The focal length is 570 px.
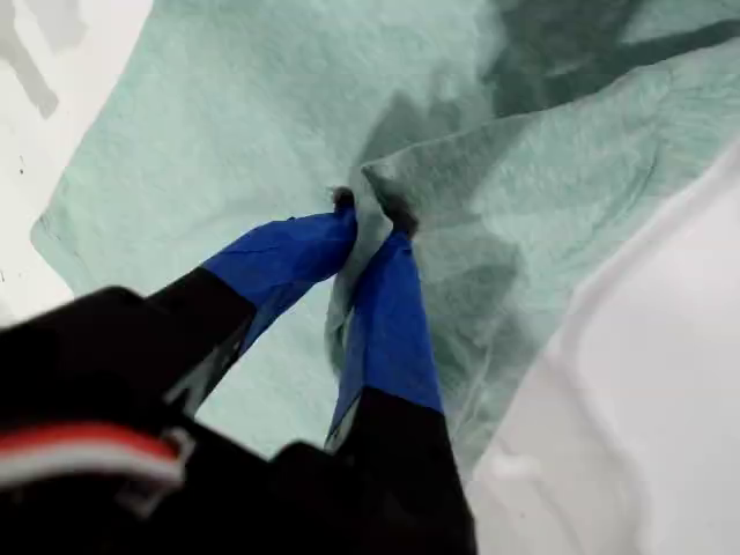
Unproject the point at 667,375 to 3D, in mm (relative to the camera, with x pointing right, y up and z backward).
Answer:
(104, -34, -198)

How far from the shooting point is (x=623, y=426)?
0.695 feet

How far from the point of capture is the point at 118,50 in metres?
0.237

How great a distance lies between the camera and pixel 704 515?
8.27 inches

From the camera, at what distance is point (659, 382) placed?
0.200 metres

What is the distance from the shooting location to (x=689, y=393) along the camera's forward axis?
19.7cm

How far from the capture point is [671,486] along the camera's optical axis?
21.2 cm

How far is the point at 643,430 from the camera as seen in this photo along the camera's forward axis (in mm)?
209

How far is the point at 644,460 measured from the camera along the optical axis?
0.213 m

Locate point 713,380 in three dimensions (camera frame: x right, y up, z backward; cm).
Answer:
(11.7, -3.5, -19.2)

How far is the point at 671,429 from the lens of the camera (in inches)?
8.07
